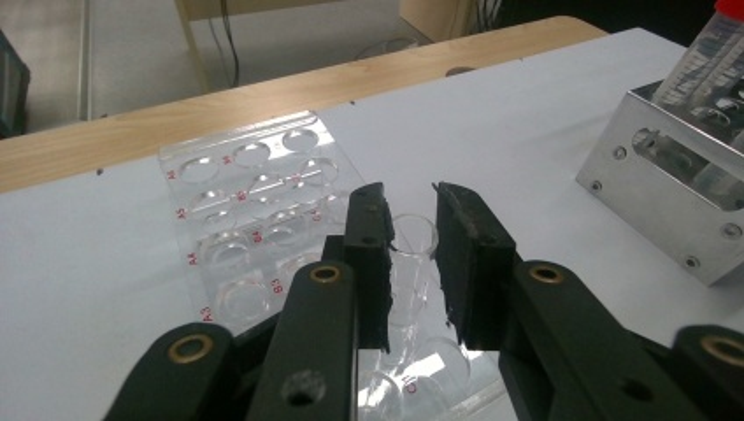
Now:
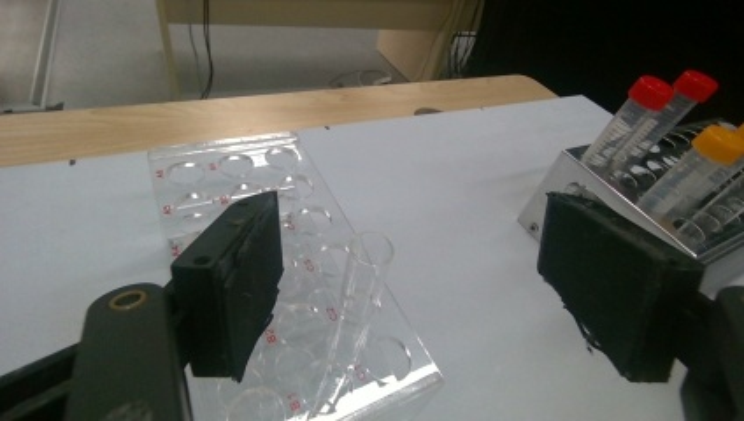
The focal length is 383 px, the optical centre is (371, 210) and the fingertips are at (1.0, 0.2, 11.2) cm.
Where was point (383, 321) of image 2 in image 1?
[432, 319]
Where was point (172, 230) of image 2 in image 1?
[199, 232]
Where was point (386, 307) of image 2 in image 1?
[434, 302]
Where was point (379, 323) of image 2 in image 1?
[428, 321]
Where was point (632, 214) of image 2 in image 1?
[725, 156]
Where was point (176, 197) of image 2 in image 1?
[190, 198]
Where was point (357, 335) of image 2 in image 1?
[404, 333]
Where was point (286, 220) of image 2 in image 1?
[314, 209]
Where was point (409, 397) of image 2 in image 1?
[474, 411]
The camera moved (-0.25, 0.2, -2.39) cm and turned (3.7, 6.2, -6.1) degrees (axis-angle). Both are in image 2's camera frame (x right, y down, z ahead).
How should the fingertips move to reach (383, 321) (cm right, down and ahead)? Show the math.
Match in image 1: (432, 319)
Lens distortion: small
With the camera's turn undone = (432, 319) rotated by (-3.7, -6.2, 6.1) degrees = (378, 349)
Parallax in y = 349 - 321 = 28 px
Pixels from centre = 349 - 210 = 139 px
Depth = (focal length · move down - pixels from centre · move ahead) / parallax = (383 · 0.2 - 139 · (-2.39)) / 28 = (76.6 - (-332.21)) / 28 = 408.81 / 28 = 14.6 cm
Right of the camera = (x - centre x) · depth / focal length = (383 - 371) · 14.6 / 383 = 0.5 cm
Down from the camera = (y - centre y) · depth / focal length = (321 - 210) · 14.6 / 383 = 4.2 cm
From the fingertips = (right, down, depth) - fingertips = (0.5, 4.2, 14.6) - (1.0, 0.2, 11.2) = (-0.5, 4.0, 3.4) cm
Between the fingers? no
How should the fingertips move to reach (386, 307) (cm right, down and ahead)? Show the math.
Match in image 1: (434, 302)
Lens distortion: small
With the camera's turn undone = (434, 302) rotated by (-3.7, -6.2, 6.1) degrees = (381, 332)
Parallax in y = 332 - 307 = 25 px
Pixels from centre = 332 - 210 = 122 px
Depth = (focal length · move down - pixels from centre · move ahead) / parallax = (383 · 0.2 - 122 · (-2.39)) / 25 = (76.6 - (-291.58)) / 25 = 368.18 / 25 = 14.7 cm
Right of the camera = (x - centre x) · depth / focal length = (386 - 371) · 14.7 / 383 = 0.6 cm
Down from the camera = (y - centre y) · depth / focal length = (307 - 210) · 14.7 / 383 = 3.7 cm
From the fingertips = (right, down, depth) - fingertips = (0.6, 3.7, 14.7) - (1.0, 0.2, 11.2) = (-0.4, 3.5, 3.5) cm
Between the fingers? no
